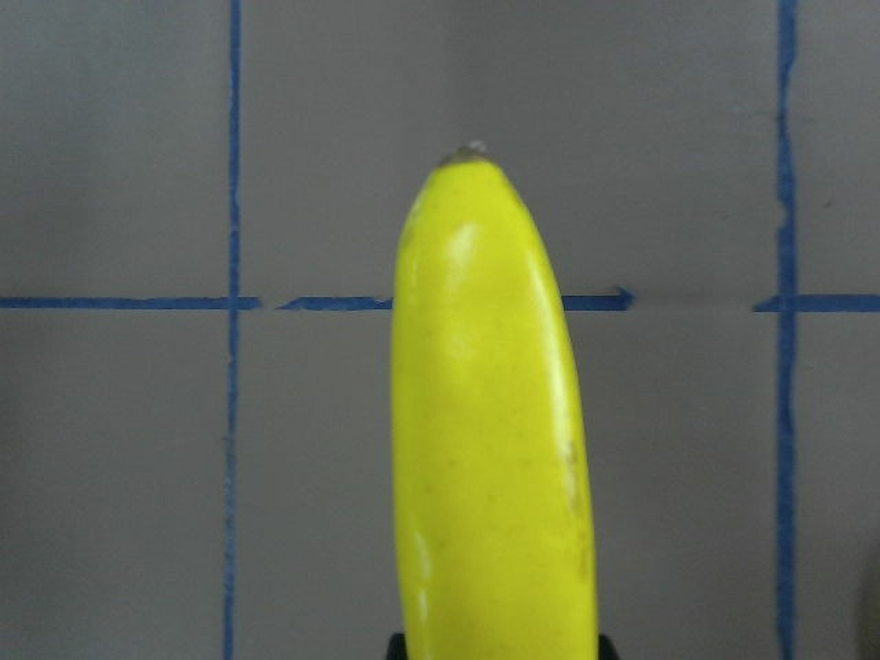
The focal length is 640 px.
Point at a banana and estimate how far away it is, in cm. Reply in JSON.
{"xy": [492, 519], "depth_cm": 12.5}
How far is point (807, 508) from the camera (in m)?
0.369
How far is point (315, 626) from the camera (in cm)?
48.2
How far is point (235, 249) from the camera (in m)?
0.513
